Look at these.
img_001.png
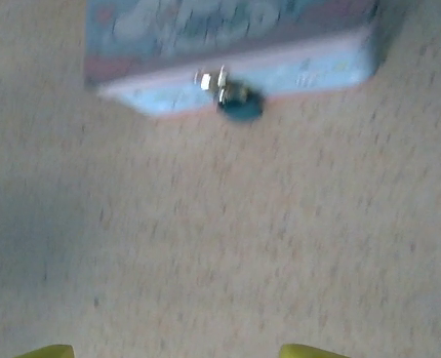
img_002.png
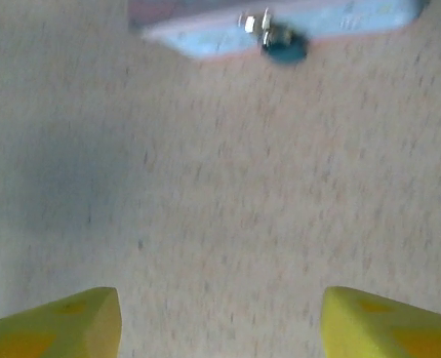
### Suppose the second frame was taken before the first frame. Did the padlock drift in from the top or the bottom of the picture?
the top

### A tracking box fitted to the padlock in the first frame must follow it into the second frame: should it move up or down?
up

